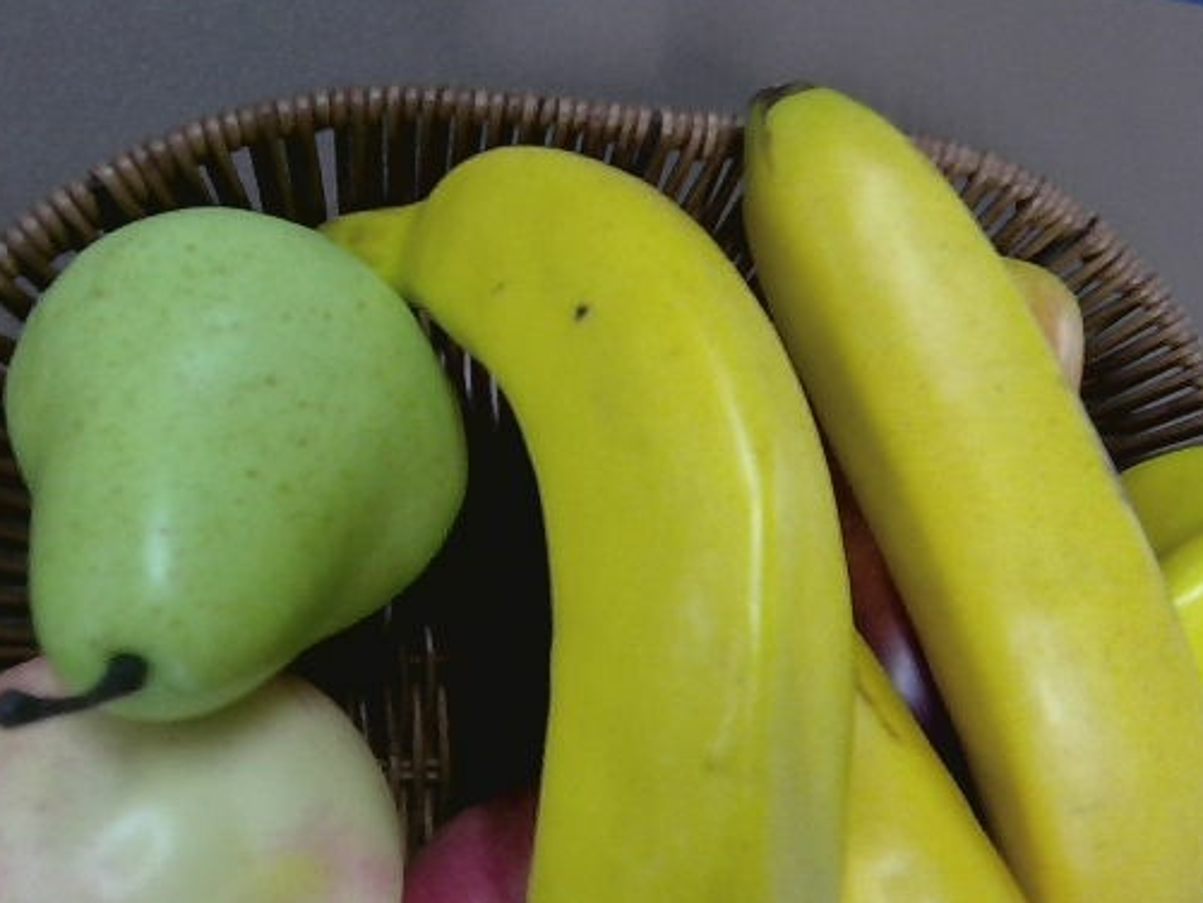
Can you estimate how wide the green pear at 234,411 actually is? I need it in centimetres. No need to be exact. Reply in plain English. The green pear at 234,411 measures 7 cm across.
The banana at 968,452 from the green pear at 234,411, distance? I need it in centimetres. No need to be exact. Reply in plain English. Between the banana at 968,452 and the green pear at 234,411, the distance is 11 cm.
